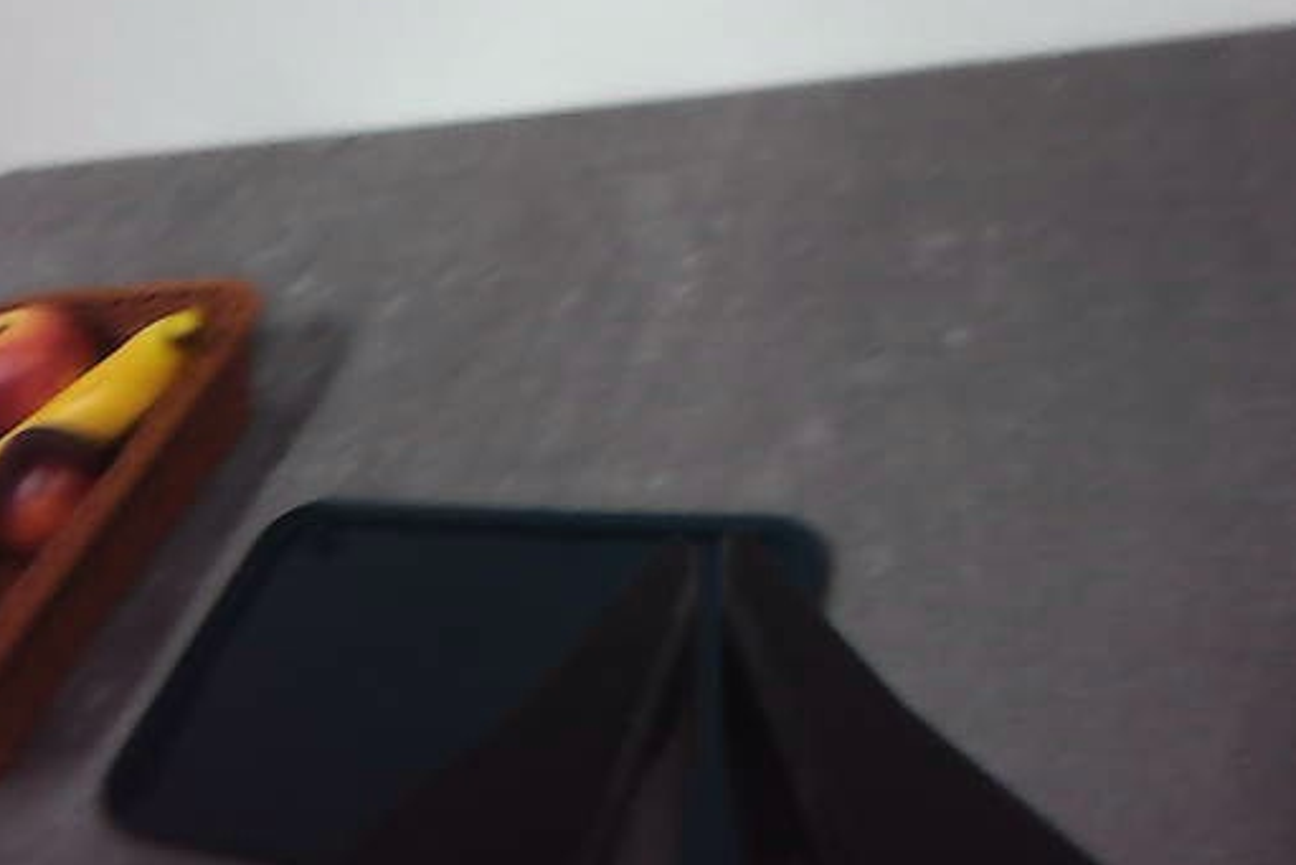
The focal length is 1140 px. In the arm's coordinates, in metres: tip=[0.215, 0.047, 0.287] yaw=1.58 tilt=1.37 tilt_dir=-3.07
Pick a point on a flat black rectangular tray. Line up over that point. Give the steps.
Flat black rectangular tray: pixel (381, 670)
Where the gripper would land: below the picture
Offset right in the picture: about -0.201 m
Offset up in the picture: about 0.215 m
Picture right, in the arm's axes = (cos(yaw), sin(yaw)) = (cos(1.58), sin(1.58)) = (-0.009, 1.000)
Picture up, in the arm's axes = (-sin(yaw), cos(yaw)) = (-1.000, -0.009)
Move = offset right * picture right + offset up * picture up = -0.201 * (-0.009, 1.000) + 0.215 * (-1.000, -0.009) = (-0.213, -0.203) m
Target = tip + move = (0.215, 0.047) + (-0.213, -0.203) = (0.002, -0.156) m
Distance to move = sqrt((-0.213)^2 + (-0.203)^2) = 0.294 m
Lined up before moving (within 0.02 m)? 0.294 >= 0.02, so no
